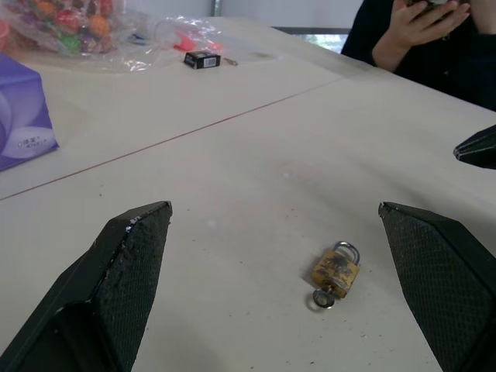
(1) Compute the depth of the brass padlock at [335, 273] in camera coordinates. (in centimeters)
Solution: 18.4
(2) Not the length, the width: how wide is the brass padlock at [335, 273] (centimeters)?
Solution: 2.3
